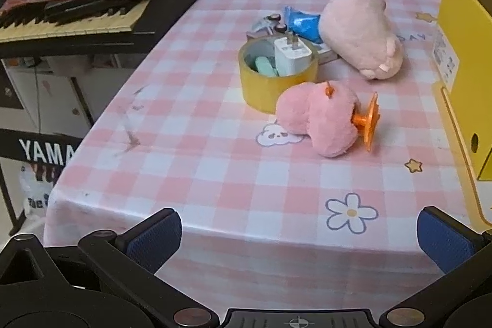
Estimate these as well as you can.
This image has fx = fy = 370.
Q1. To grab the pink pig plush, should the gripper move toward the left or right side of the image?
A1. right

Q2. After mirroring the image left-to-right, would the tape roll sit to the right or left of the pink pig plush?
A2. right

Q3. When carrying the pink pig plush past obstacles, does the arm need more clearance than with the white charger plug?
A3. yes

